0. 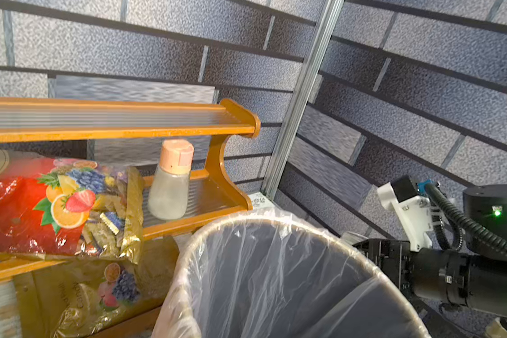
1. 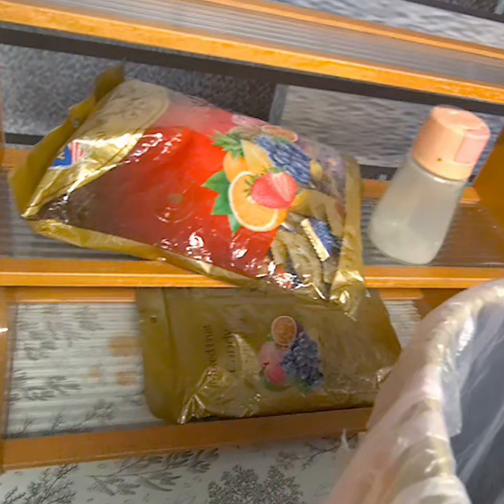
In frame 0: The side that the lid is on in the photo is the left.
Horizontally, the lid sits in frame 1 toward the right.
